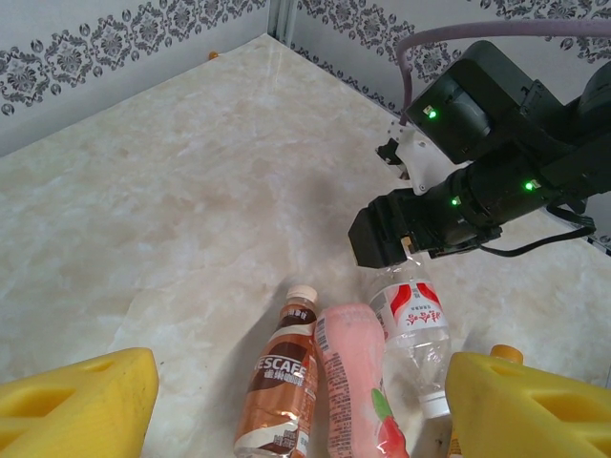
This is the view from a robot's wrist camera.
To bring the cap at column 508, row 350 horizontally closer to the brown-label bottle at column 274, row 426, is moving it leftward in the image the wrong way?
no

Sweeping across the image from its right edge, which of the pink bottle at column 364, row 429 or the cap at column 508, row 350 would the gripper draw level with first?
the cap

Scanning the photo bottom row first and moving up, which gets encountered earlier, the brown-label bottle at column 274, row 426 or the cap at column 508, row 350?
the brown-label bottle

